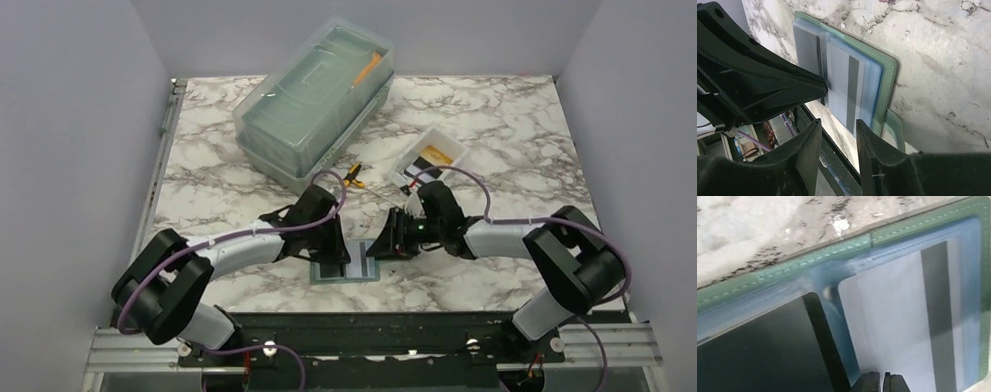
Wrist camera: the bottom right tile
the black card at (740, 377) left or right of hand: left
